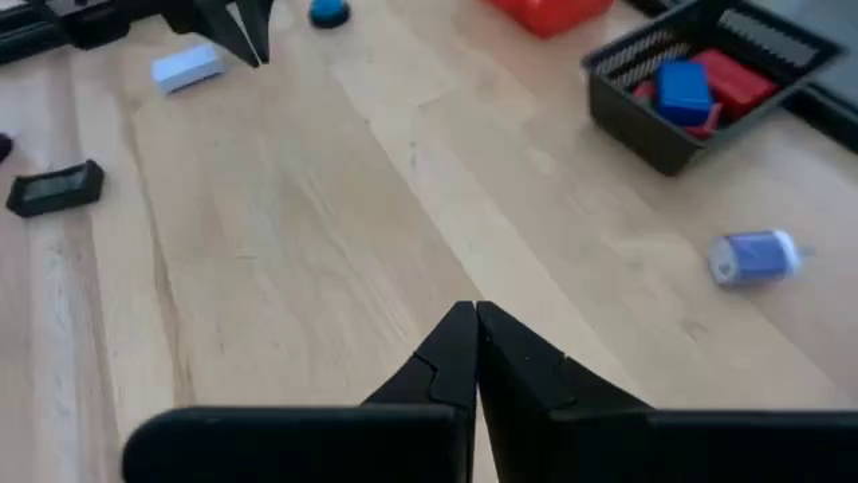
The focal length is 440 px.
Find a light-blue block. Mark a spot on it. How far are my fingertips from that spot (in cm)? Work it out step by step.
Where the fingertips would meet: at (472, 318), depth ≈ 10.9 cm
Light-blue block: at (195, 65), depth ≈ 41.6 cm
Ahead = object depth − fingertip depth = 41.6 − 10.9 = 30.7 cm
Right of the fingertips ≈ -23.8 cm
Down from the fingertips ≈ -19.1 cm
Total distance = √(ahead² + right² + down²) = √(30.7² + (-23.8)² + (-19.1)²) = 43.3 cm
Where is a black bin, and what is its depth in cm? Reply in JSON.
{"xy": [728, 26], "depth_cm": 35.7}
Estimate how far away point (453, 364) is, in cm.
7.1
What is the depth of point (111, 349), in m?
0.29
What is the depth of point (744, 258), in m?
0.26
